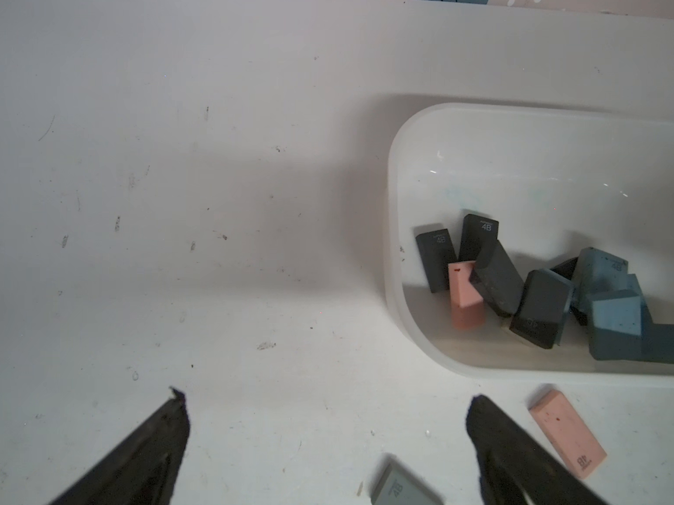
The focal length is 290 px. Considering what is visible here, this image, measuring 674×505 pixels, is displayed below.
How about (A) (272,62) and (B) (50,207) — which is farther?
(A) (272,62)

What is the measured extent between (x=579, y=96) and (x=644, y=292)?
0.182 meters

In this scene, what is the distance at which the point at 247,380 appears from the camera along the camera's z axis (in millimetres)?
209

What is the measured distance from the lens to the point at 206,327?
0.214 metres

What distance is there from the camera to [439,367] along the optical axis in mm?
223

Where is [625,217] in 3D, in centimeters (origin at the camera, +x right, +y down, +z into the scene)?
(24.6, -2.9, 26.2)

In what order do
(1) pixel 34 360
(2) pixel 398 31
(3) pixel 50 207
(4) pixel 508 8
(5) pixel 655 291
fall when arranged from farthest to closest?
(4) pixel 508 8 > (2) pixel 398 31 > (5) pixel 655 291 > (3) pixel 50 207 > (1) pixel 34 360

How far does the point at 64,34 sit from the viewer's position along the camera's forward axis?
26.5cm

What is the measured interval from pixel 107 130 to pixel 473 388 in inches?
14.12

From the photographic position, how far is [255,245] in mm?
232

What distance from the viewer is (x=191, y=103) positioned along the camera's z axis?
0.847 ft

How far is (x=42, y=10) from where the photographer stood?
0.269 metres

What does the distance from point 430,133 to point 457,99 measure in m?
0.102

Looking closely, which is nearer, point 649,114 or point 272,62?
point 272,62

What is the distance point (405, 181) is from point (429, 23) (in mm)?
181

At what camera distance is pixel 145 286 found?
0.217m

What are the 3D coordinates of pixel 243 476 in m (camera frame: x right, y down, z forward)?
(-0.062, 0.138, 0.195)

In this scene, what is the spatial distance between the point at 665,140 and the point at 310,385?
0.305 m

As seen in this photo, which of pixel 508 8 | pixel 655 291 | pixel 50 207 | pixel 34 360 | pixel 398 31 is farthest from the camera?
pixel 508 8

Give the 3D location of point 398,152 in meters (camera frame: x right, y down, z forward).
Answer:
(0.040, -0.061, 0.192)

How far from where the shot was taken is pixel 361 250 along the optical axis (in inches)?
9.39

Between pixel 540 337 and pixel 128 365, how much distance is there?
283 mm
